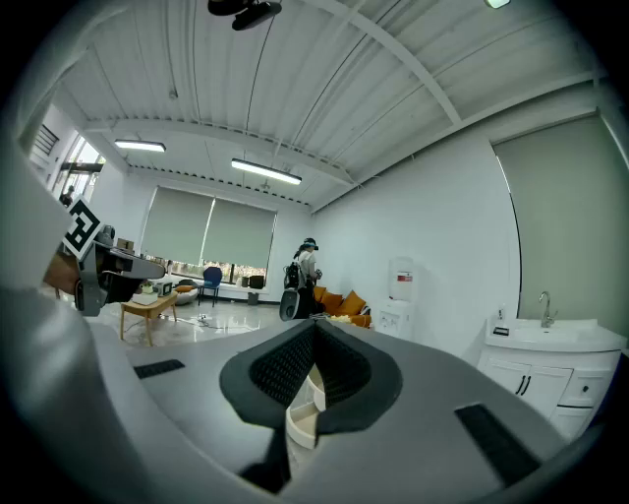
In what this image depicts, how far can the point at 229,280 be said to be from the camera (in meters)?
3.50

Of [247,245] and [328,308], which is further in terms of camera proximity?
[247,245]

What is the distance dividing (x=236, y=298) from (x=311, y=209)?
3.17 meters

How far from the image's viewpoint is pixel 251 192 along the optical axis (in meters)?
3.60

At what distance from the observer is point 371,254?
2146 mm

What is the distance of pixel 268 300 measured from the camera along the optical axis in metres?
3.73

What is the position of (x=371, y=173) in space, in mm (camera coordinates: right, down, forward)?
(881, -1177, 2192)

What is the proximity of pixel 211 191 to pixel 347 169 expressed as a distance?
11.204 feet

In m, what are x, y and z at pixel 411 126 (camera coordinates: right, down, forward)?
(1.161, -1.470, 1.345)

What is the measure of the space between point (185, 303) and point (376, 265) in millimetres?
3646

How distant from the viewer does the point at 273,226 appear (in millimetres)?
4051

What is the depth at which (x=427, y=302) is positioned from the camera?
1.29m

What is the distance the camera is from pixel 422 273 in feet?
4.65

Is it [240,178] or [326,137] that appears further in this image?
[240,178]

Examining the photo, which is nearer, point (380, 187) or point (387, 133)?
point (387, 133)

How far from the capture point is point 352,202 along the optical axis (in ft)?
9.20

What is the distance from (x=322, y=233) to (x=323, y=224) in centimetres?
23.7

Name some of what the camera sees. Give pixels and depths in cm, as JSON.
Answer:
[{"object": "orange sofa", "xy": [345, 303], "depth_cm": 221.1}]
